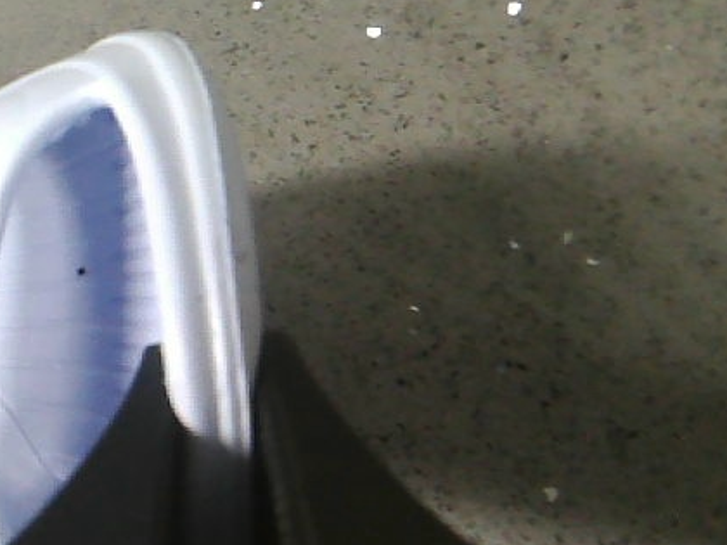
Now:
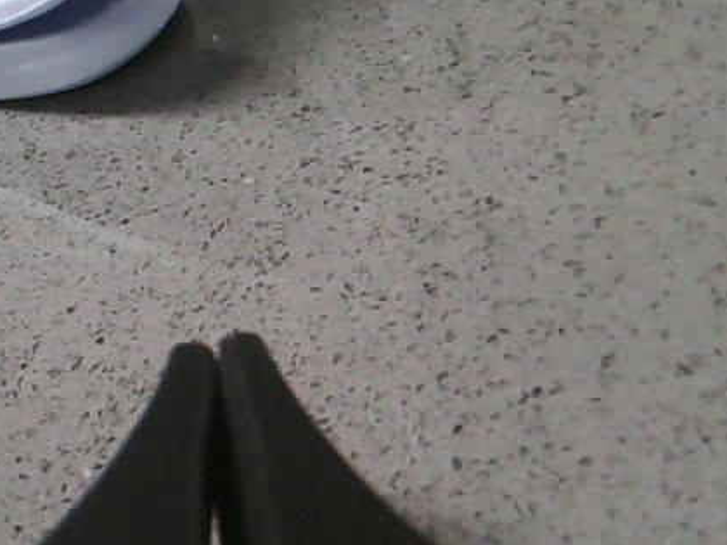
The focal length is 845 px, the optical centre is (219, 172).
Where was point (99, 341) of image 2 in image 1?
out of view
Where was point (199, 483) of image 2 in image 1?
on the gripper
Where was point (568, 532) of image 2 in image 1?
out of view
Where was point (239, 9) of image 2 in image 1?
hidden
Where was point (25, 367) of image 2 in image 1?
out of view
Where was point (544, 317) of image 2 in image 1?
out of view
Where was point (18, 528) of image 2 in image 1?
out of view
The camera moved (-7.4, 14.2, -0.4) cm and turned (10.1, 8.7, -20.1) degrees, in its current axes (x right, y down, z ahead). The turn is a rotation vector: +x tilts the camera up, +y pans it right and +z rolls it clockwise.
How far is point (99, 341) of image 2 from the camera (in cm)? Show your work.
Match in image 1: out of view, so can't triangulate
Estimated depth: about 22.5 cm
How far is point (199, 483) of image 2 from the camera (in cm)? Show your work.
Match in image 1: it moves with the camera, so can't triangulate
Estimated depth: about 7.9 cm
